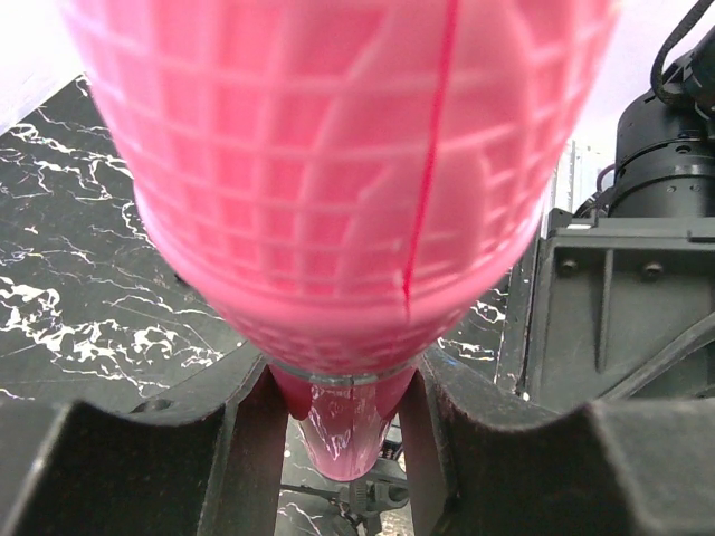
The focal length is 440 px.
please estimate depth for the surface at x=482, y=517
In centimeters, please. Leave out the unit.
6.3

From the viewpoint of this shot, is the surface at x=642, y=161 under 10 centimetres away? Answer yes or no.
no

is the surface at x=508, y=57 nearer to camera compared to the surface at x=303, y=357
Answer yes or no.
yes

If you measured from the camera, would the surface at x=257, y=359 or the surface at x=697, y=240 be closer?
surface at x=257, y=359

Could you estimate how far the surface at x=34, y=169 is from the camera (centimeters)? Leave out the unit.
55.2

